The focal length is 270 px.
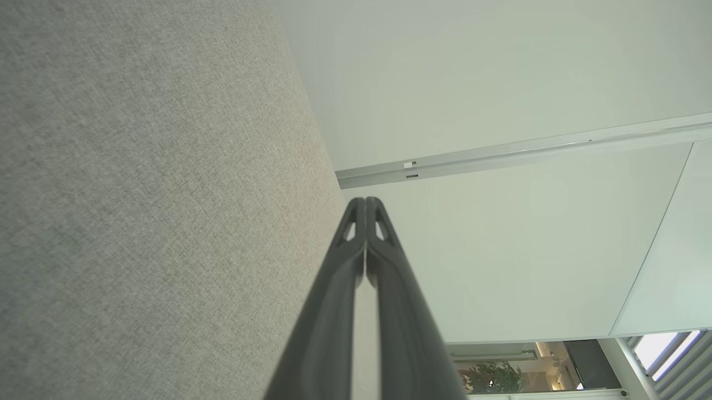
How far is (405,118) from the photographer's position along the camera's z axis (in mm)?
716

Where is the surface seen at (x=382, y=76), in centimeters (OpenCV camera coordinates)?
(6.0, -27.3, 66.4)

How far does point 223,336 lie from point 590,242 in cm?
104.9

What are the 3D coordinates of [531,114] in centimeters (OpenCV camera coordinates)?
(42.7, -18.1, 66.2)

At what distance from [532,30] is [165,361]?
77.7 cm

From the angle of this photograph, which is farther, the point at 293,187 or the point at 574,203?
the point at 574,203

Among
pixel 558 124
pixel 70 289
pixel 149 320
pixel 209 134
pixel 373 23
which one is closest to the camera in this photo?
pixel 70 289

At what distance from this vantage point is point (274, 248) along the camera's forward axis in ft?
0.83

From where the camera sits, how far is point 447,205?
0.84m

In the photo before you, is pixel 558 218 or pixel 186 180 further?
pixel 558 218

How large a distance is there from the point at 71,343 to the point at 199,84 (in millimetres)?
168

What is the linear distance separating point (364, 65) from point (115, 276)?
0.64m

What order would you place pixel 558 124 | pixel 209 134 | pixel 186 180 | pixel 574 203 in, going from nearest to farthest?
pixel 186 180
pixel 209 134
pixel 558 124
pixel 574 203

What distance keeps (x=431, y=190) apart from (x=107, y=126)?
782 millimetres

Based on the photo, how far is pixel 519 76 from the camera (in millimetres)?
620

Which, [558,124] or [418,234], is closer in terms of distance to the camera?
[558,124]

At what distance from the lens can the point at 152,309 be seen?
142 mm

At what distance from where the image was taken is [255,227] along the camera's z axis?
23.1 centimetres

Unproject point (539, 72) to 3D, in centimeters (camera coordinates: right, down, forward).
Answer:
(41.6, -26.5, 61.1)

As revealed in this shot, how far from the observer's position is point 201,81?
19.6 centimetres

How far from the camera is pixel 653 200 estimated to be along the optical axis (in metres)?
0.73

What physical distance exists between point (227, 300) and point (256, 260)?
41 mm

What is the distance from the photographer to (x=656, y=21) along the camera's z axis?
518mm
